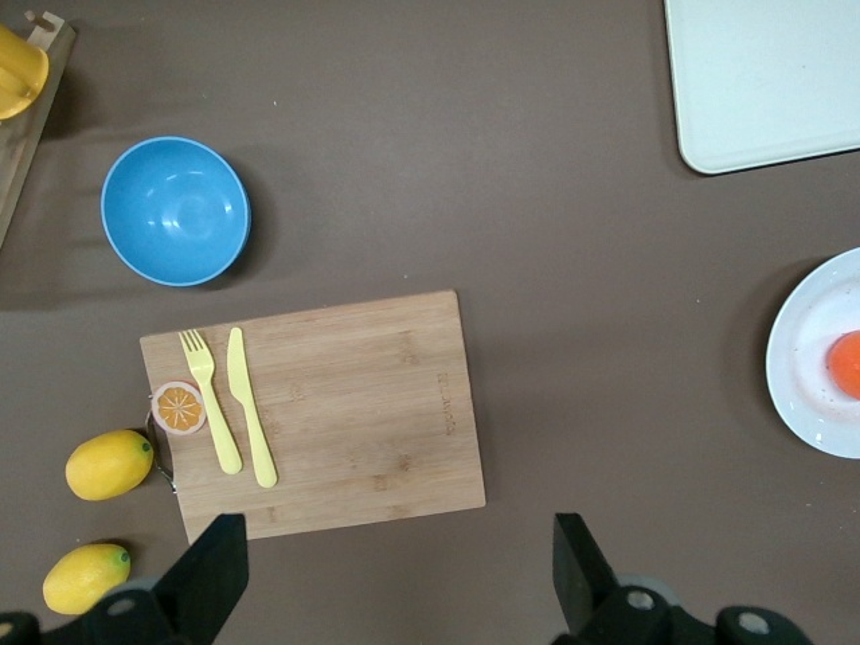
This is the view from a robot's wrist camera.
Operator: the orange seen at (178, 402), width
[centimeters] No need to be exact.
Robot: 5 centimeters.
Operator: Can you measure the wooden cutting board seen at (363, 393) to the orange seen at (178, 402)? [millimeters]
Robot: 193 millimeters.
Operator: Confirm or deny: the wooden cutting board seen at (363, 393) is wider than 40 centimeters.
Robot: No.
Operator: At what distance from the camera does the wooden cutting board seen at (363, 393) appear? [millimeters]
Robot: 543 millimeters.
